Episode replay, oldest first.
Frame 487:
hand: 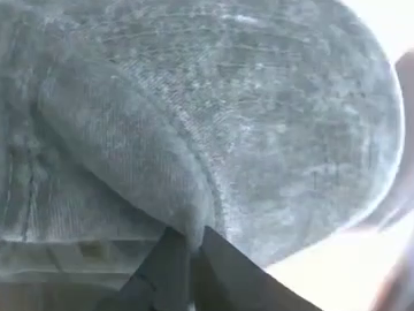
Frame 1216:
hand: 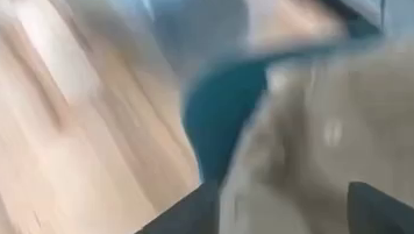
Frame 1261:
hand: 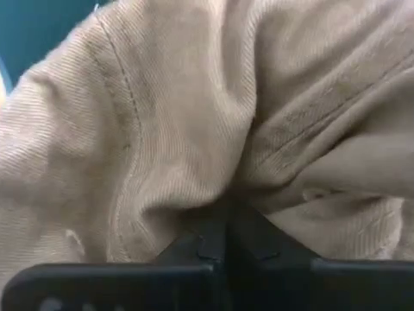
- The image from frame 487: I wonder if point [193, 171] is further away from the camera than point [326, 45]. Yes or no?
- No
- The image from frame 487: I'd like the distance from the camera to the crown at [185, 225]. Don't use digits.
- Eleven centimetres
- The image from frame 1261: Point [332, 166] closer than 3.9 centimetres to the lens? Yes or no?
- No
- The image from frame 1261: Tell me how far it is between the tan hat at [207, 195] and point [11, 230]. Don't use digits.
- Seven centimetres
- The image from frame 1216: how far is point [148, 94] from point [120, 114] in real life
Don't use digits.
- Three centimetres
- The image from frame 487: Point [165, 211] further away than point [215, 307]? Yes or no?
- Yes
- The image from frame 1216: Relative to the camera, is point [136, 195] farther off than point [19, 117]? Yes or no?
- No
